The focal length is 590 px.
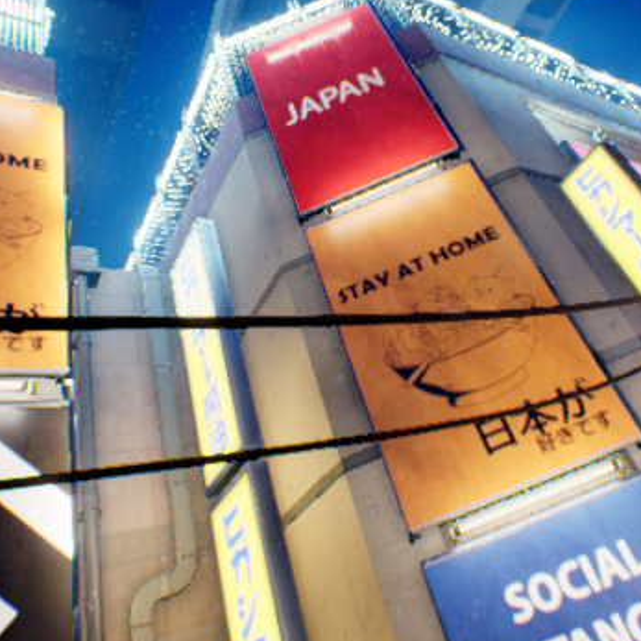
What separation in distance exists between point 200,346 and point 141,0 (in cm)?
1708

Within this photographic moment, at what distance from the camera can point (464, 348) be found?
716cm

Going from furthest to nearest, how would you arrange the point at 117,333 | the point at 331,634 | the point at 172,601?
the point at 117,333 > the point at 172,601 > the point at 331,634

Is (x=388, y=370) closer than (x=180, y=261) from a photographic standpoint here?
Yes

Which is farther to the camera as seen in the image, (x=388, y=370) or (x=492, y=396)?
(x=388, y=370)

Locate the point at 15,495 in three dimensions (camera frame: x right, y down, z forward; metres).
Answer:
(-2.53, 1.42, 5.34)

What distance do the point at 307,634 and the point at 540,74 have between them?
11297 millimetres

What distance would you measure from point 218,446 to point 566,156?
24.4ft

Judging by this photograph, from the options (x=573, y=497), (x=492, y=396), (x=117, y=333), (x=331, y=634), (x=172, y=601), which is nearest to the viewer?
(x=573, y=497)

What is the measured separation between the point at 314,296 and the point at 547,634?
4.68 m

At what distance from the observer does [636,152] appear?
13135mm

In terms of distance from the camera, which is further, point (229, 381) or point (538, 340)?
point (229, 381)

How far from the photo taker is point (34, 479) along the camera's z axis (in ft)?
7.37

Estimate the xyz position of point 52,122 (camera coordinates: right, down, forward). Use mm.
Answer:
(-3681, -2764, 8090)

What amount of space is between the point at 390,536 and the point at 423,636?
949mm

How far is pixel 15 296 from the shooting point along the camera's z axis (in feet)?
20.9

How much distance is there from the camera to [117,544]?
9.15 meters

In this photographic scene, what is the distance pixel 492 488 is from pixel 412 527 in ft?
3.05

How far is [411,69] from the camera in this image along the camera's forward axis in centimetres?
958

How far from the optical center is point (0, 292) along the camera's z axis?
6315 millimetres

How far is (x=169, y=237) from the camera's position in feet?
46.4

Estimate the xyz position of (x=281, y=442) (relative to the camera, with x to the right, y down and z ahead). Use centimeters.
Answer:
(-51, 163, 852)

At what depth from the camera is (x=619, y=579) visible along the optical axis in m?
5.74
